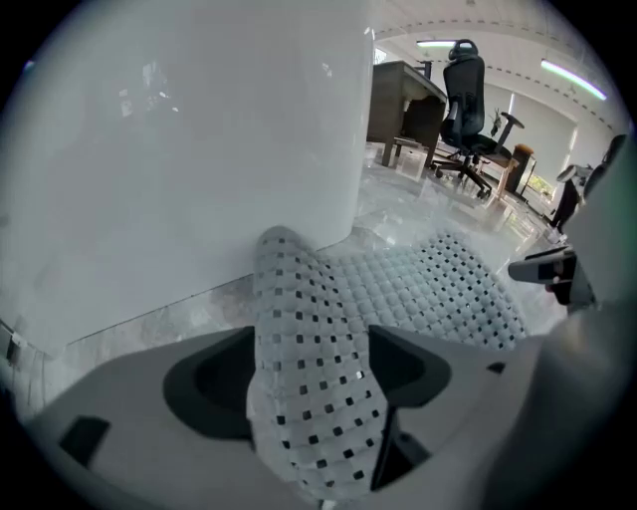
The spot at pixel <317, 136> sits 18.8 cm from the camera.
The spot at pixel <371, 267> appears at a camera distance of 28.9 cm.
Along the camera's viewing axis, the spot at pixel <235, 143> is 14.6 cm out.
